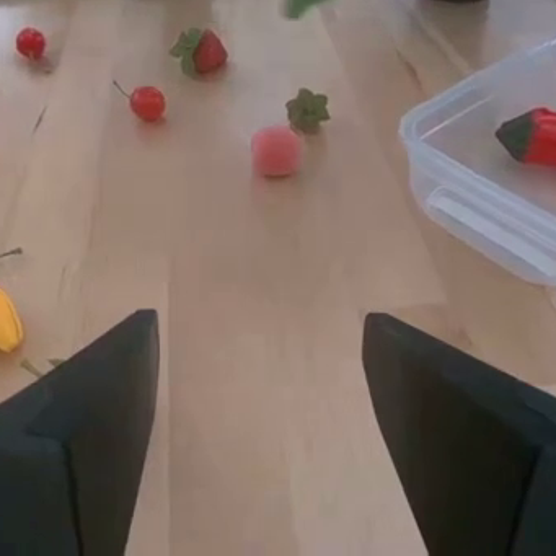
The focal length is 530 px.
> Locate the red pepper first; is the leafy strawberry at [307, 106] on its left or right side in the image?
left
> In the camera frame, which vertical direction should the end effector take to move toward the leafy strawberry at [307, 106]: up or down?
up
> fingertips short of the leafy strawberry at [307, 106] after moving the gripper 100mm forward? (Y/N)
Y
> In this image, which way should the gripper move vertically to get closer to the red pepper? Answer up or down.
up
